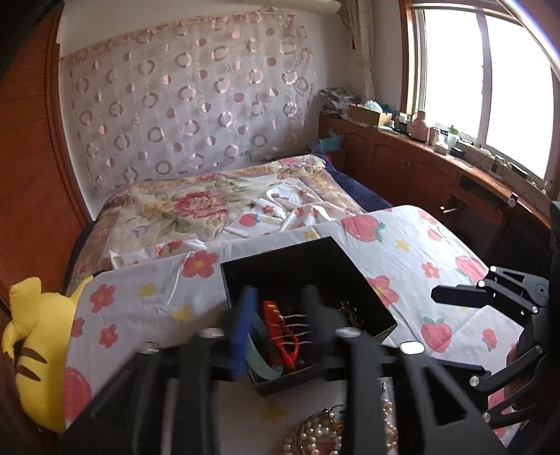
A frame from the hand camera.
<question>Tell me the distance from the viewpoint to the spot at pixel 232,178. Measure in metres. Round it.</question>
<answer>Close to 1.19 m.</answer>
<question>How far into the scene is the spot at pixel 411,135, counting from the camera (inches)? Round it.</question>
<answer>Its depth is about 52 in.</answer>
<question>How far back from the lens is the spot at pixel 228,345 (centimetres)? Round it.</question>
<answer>I'd say 8 cm.</answer>
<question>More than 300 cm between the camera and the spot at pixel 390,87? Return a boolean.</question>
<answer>False</answer>
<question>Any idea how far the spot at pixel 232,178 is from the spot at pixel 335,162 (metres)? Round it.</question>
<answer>About 1.01 m.</answer>
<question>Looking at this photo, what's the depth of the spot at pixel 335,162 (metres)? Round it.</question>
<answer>Somewhere near 1.78 m.</answer>
